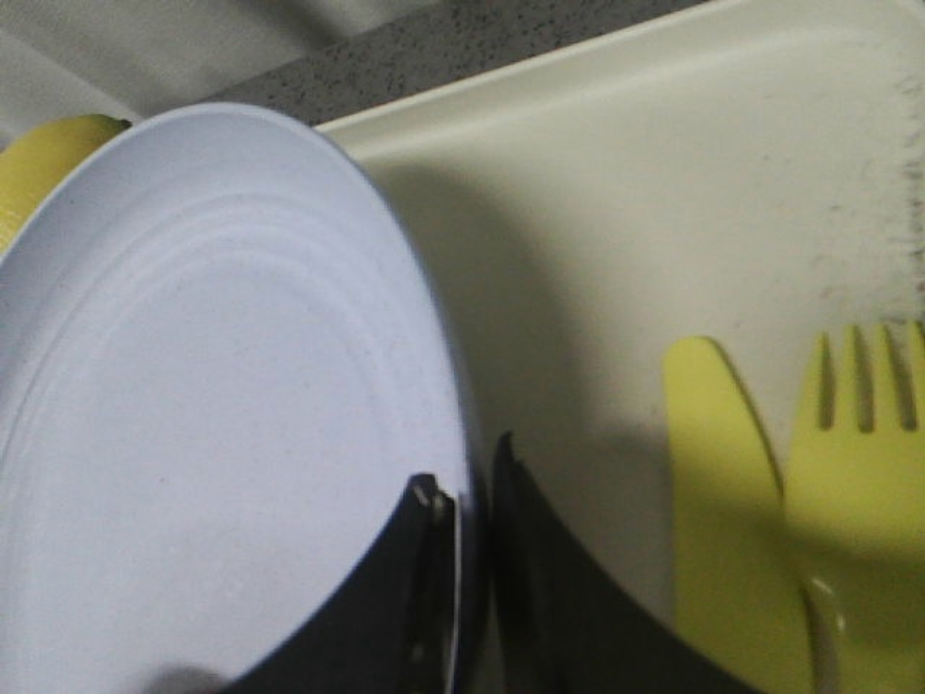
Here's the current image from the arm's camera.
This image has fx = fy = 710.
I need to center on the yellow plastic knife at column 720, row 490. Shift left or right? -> right
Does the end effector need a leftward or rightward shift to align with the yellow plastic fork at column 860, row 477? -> right
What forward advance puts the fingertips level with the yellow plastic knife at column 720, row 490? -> around 0.6 in
